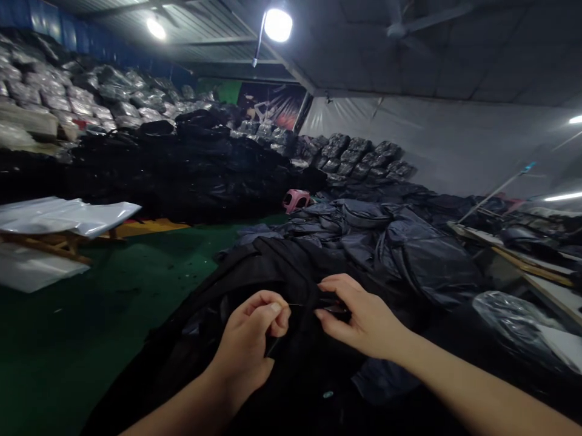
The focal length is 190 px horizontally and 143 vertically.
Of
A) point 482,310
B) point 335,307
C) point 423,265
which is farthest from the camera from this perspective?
point 423,265

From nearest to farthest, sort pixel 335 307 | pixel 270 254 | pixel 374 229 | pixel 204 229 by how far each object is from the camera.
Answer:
pixel 335 307, pixel 270 254, pixel 374 229, pixel 204 229

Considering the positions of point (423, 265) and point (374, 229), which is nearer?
point (423, 265)

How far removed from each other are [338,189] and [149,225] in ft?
10.912

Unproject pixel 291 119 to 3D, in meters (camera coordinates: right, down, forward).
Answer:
(-0.006, -3.651, 5.408)

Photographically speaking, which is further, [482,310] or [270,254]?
[482,310]

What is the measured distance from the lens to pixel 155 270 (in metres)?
1.118

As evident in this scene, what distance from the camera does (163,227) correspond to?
1.666 metres

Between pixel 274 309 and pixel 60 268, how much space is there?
1382mm

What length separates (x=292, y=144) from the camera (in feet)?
15.941

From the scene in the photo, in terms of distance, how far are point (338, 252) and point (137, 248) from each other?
55.73 inches

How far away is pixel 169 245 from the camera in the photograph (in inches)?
53.14

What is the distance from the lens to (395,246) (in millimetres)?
1125

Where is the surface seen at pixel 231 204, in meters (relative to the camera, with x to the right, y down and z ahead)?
(-0.602, -0.183, 1.912)

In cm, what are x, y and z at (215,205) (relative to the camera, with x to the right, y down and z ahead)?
(-74.9, -15.6, 187.1)

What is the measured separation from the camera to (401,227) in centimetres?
119.1

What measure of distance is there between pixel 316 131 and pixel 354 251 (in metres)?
5.260

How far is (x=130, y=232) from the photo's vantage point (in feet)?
4.540

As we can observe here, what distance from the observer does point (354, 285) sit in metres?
0.249

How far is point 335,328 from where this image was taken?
21.1 centimetres

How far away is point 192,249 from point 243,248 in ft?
3.799

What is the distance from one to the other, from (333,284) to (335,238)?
1299mm

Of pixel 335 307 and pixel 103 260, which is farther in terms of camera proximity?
pixel 103 260
